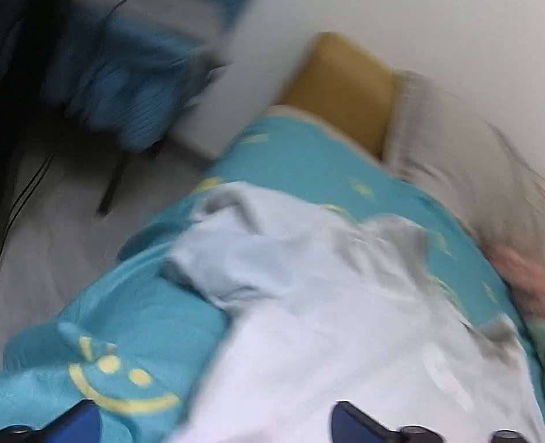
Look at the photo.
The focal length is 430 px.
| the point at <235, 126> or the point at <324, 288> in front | the point at <324, 288> |
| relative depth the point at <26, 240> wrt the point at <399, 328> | 32.5 centimeters |
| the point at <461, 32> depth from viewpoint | 97.3 centimeters |
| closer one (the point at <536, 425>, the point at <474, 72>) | the point at <536, 425> |
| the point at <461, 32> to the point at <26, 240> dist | 112.2 centimeters |
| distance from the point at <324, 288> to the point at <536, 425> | 37.0 centimeters |
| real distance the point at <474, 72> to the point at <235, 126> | 67.0 centimeters |
